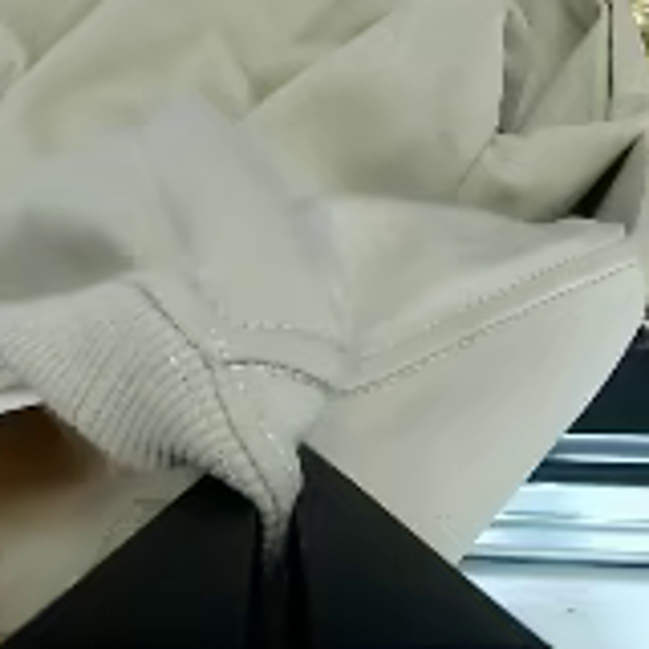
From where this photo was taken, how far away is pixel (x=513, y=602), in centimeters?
about 46.4 centimeters
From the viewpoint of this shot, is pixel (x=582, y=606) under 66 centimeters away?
yes
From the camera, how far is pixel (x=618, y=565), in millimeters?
about 458 millimeters
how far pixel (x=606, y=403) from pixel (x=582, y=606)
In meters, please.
about 0.103 meters
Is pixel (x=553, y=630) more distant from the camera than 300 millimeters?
yes
